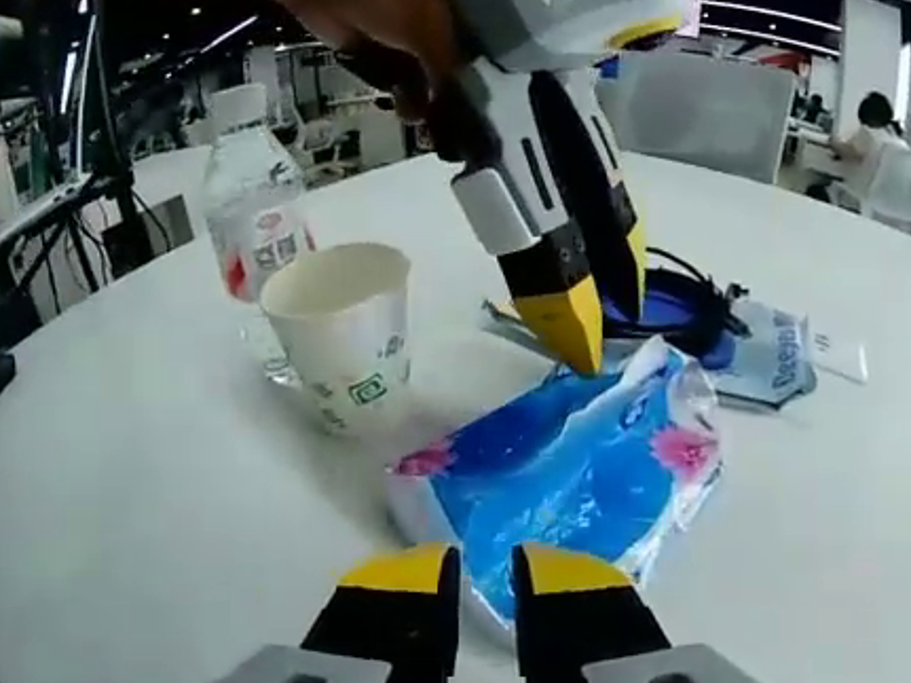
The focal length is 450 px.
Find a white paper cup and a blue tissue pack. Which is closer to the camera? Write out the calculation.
White paper cup: at (360, 381), depth ≈ 21.0 cm
Blue tissue pack: at (599, 464), depth ≈ 17.8 cm
Comparison: 17.8 < 21.0
Answer: blue tissue pack
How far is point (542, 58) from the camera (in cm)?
12.5
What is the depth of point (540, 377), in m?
0.271
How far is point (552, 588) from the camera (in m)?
0.086
